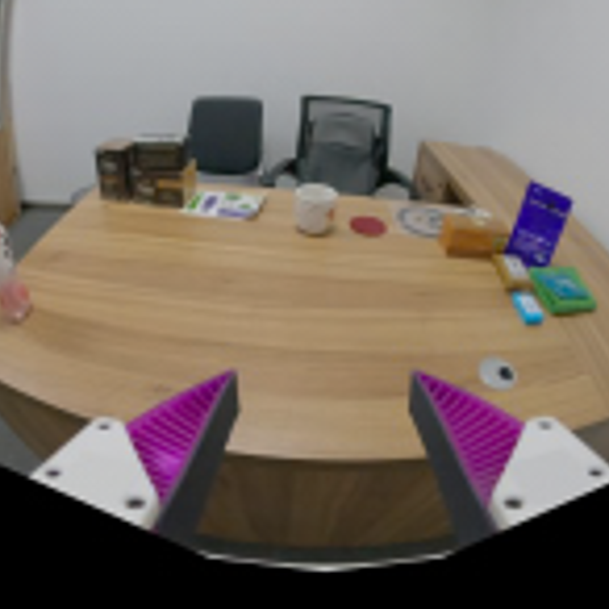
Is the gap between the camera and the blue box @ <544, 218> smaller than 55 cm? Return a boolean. False
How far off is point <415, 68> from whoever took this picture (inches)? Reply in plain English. The camera sees point <415, 68> at a depth of 63 in.
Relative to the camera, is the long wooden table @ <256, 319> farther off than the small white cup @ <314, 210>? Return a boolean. False
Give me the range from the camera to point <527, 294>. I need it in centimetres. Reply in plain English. In camera coordinates, point <527, 294> has a depth of 68 cm.
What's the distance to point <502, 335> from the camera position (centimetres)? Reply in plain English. The distance from the camera to point <502, 335> is 58 cm.
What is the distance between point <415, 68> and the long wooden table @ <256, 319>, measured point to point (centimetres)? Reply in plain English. Point <415, 68> and the long wooden table @ <256, 319> sit about 176 cm from each other.
